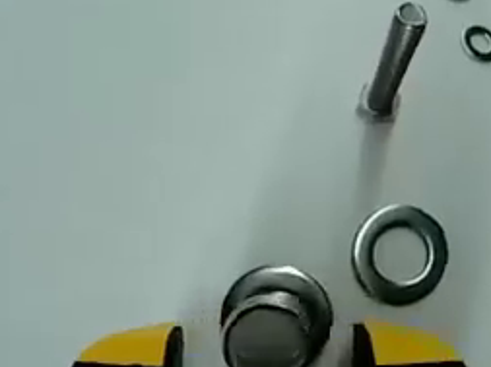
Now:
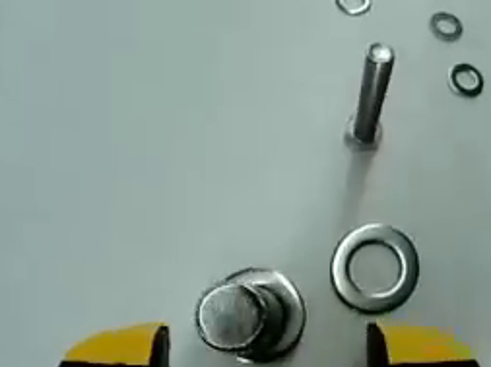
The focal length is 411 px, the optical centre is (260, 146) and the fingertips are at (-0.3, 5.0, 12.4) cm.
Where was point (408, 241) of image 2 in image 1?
[435, 223]
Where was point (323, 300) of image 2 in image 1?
[345, 290]
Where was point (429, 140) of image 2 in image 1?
[445, 111]
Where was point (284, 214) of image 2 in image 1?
[296, 197]
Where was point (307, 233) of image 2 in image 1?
[322, 215]
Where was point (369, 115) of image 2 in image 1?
[389, 84]
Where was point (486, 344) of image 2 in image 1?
out of view
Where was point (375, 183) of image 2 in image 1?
[393, 159]
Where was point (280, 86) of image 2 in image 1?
[279, 54]
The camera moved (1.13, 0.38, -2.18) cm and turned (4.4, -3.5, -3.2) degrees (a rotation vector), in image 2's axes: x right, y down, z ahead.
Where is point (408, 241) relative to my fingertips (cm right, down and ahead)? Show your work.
In image 1: (435, 223)
Lens distortion: significant, but it mostly cancels in the depth
Without the rotation = (435, 223) rotated by (-4.4, 3.5, 3.2) degrees = (463, 270)
Shift in x = 463 - 408 = 55 px
Pixels from centre = 463 - 260 = 203 px
Depth = (focal length * move right - pixels from centre * move ahead) / shift = (411 * 1.13 - 203 * (-2.18)) / 55 = (464.43 - (-442.54)) / 55 = 906.97 / 55 = 16.5 cm
Right of the camera ~ 6.4 cm
Down from the camera ~ 4.1 cm
From the fingertips = (right, down, depth) - fingertips = (6.4, 4.1, 16.5) - (-0.3, 5.0, 12.4) = (6.7, -0.9, 4.1) cm
Would closing now pinch that exact spot? no
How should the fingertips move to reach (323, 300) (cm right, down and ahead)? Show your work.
In image 1: (345, 290)
Lens distortion: significant, but it mostly cancels in the depth
Without the rotation = (345, 290) rotated by (-4.4, 3.5, 3.2) degrees = (365, 334)
Shift in x = 365 - 323 = 42 px
Pixels from centre = 365 - 260 = 105 px
Depth = (focal length * move right - pixels from centre * move ahead) / shift = (411 * 1.13 - 105 * (-2.18)) / 42 = (464.43 - (-228.9)) / 42 = 693.33 / 42 = 16.5 cm
Right of the camera ~ 2.7 cm
Down from the camera ~ 6.5 cm
From the fingertips = (right, down, depth) - fingertips = (2.7, 6.5, 16.5) - (-0.3, 5.0, 12.4) = (3.0, 1.5, 4.1) cm
Would closing now pinch that exact spot? no
